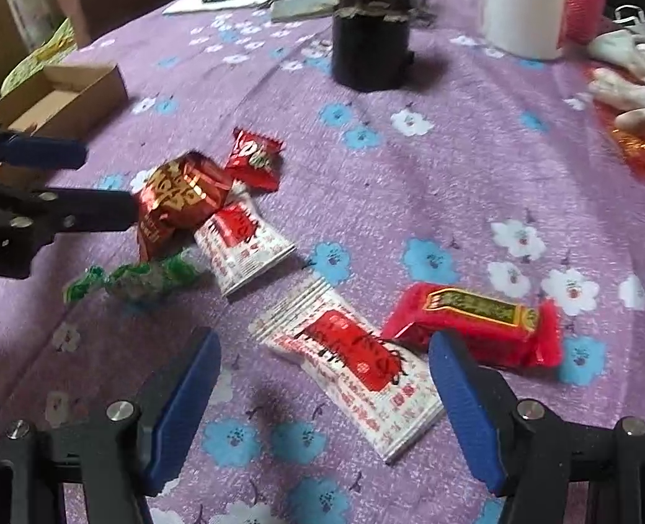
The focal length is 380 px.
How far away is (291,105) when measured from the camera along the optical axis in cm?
25.3

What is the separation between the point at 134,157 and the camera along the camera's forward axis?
244mm

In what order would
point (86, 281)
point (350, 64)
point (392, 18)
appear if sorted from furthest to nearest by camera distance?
point (350, 64)
point (392, 18)
point (86, 281)

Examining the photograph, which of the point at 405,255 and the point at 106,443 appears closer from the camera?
the point at 106,443

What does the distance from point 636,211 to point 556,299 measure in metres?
0.089

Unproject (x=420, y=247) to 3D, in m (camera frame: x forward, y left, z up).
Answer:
(0.173, -0.045, 0.006)

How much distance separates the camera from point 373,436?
0.387 feet

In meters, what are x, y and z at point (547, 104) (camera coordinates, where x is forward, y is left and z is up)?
(0.222, -0.163, 0.110)

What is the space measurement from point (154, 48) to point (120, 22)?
113.5cm

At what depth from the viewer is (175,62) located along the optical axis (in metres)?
0.338

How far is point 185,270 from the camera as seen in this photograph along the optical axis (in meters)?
0.168

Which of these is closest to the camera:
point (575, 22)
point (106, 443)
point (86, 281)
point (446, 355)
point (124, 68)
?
point (106, 443)

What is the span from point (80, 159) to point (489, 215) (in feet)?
0.784

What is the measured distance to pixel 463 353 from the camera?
0.101m

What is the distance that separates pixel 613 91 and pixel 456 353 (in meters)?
0.264

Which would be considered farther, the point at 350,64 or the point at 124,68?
the point at 124,68

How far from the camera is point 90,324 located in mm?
166

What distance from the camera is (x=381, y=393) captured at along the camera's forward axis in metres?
0.124

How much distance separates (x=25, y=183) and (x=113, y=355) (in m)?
0.200

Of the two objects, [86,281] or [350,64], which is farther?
[350,64]

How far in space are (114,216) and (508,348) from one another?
0.546 feet

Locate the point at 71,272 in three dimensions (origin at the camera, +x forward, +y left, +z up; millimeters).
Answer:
(187, 146, -9)

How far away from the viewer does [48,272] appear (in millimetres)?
189
